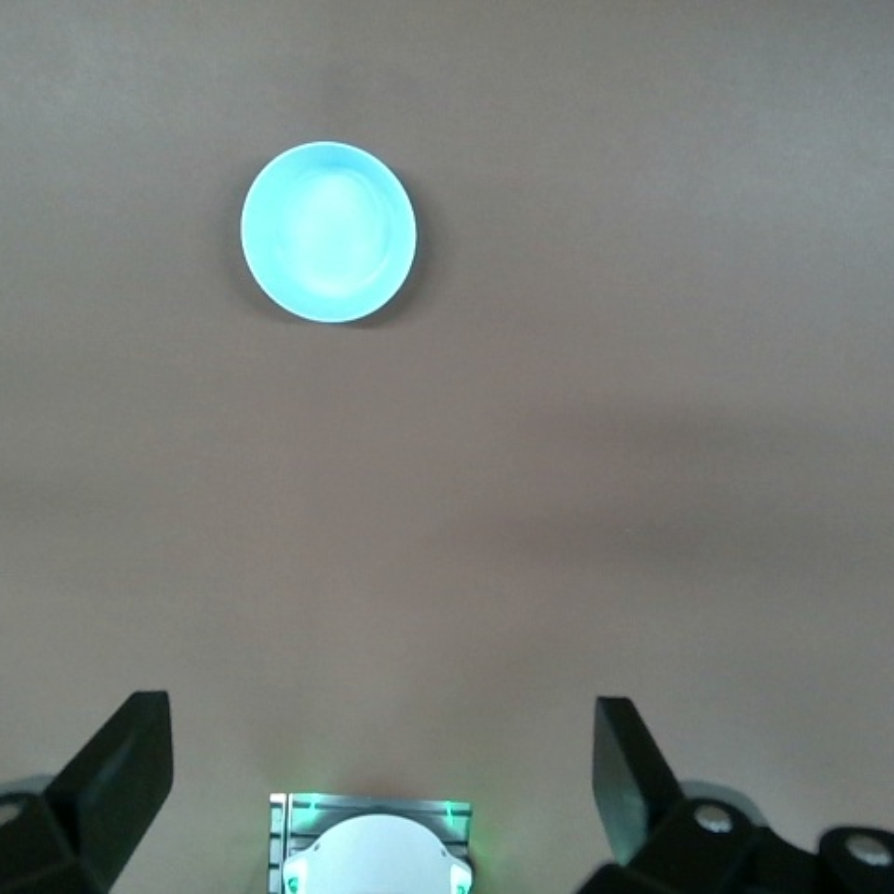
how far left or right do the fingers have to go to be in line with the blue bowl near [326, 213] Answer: Left 66 mm.
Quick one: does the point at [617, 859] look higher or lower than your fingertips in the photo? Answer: Lower.
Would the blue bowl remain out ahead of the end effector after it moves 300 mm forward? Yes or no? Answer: Yes.
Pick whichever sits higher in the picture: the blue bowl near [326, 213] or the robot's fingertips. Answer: The blue bowl near [326, 213].
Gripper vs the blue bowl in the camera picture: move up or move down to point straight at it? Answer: Up.
